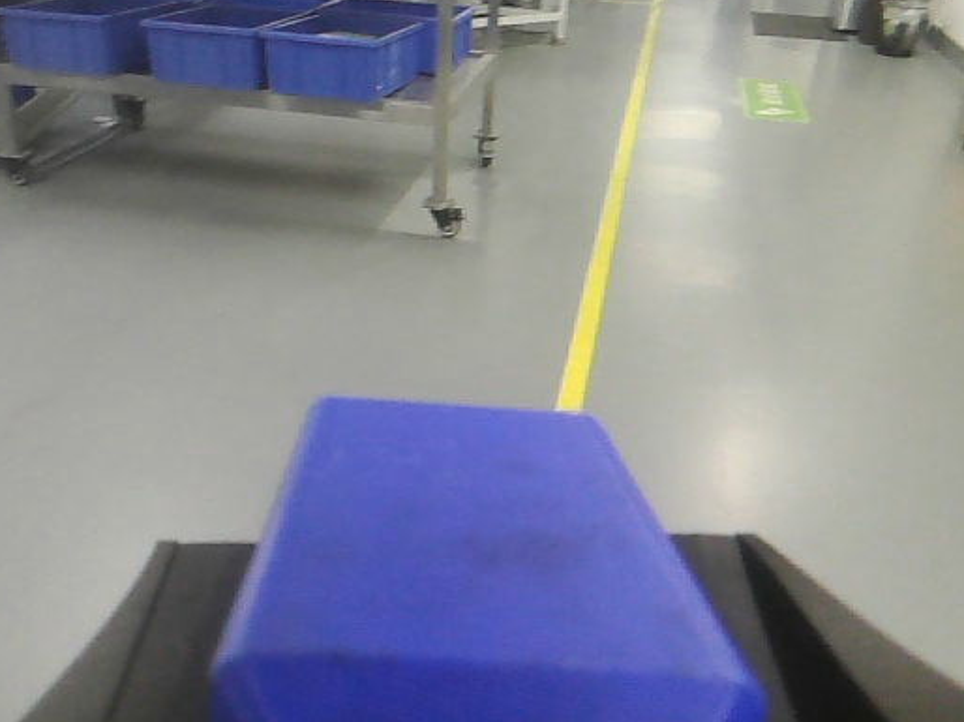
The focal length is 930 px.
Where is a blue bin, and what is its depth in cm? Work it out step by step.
Pixel: (471, 640)
Opposite edges: (231, 614), (713, 614)
Size in the image = 713 - 231 = 482 px
Real size ≈ 4.0 cm
Distance from the camera = focal length * real size / size in the image = 930 * 4.0 / 482 = 7.7 cm
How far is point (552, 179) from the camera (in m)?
3.115
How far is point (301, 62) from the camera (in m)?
2.521
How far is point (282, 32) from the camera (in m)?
2.503
